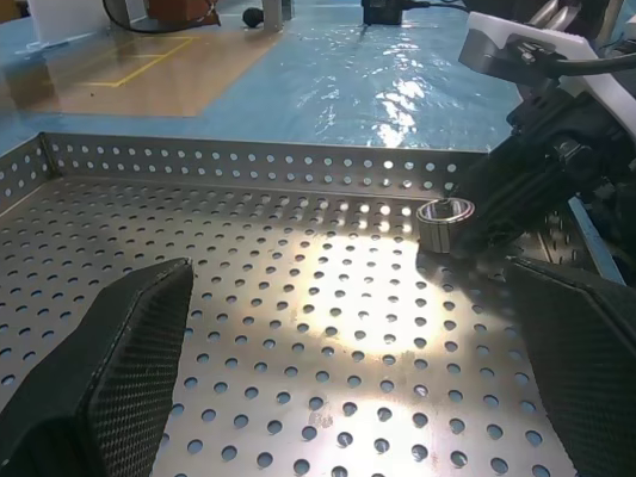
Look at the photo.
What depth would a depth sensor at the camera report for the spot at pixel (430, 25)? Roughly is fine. 0.88 m
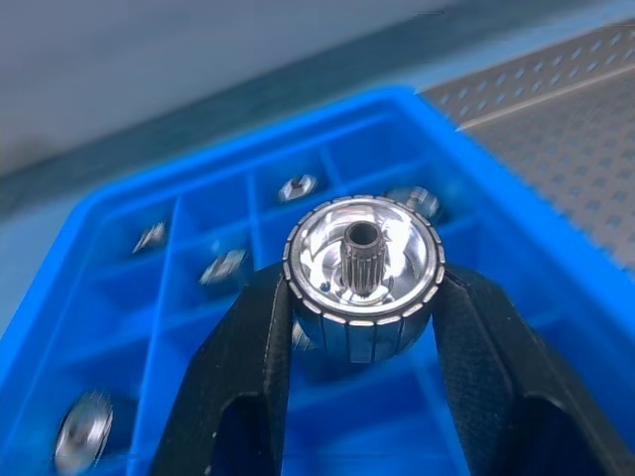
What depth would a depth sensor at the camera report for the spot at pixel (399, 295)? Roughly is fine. 0.09 m
